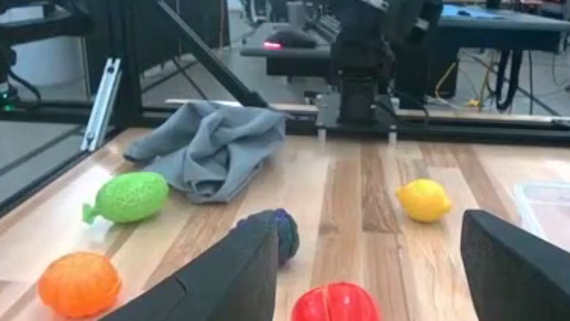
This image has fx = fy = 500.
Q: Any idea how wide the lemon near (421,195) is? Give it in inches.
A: I'd put it at 1.7 inches.
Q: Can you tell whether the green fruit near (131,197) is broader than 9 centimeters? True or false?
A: false
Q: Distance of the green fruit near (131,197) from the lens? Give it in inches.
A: 18.8 inches from the camera.
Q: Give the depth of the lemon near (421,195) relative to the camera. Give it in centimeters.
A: It's about 50.1 centimeters away.
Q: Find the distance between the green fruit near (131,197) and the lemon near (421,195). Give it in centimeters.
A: About 28.6 centimeters, straight-line.
